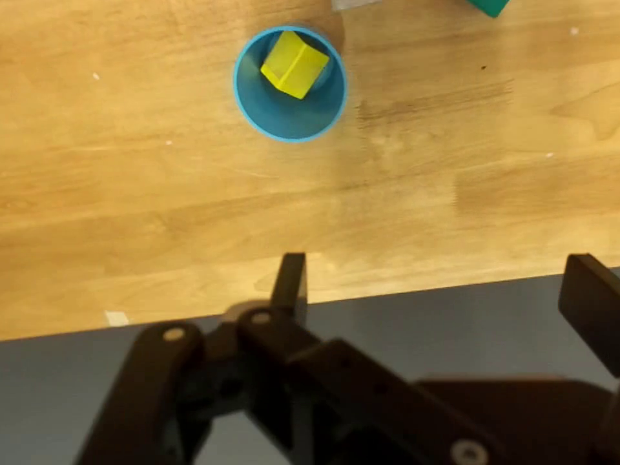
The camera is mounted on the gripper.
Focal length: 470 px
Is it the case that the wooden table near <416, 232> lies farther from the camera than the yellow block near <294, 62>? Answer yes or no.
Yes

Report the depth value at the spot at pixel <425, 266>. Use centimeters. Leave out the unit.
49.2

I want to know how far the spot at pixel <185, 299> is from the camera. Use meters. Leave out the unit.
0.548

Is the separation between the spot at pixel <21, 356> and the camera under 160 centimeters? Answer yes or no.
Yes

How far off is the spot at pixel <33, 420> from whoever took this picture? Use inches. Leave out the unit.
31.8

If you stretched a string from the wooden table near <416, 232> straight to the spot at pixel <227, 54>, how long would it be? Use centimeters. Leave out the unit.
24.0

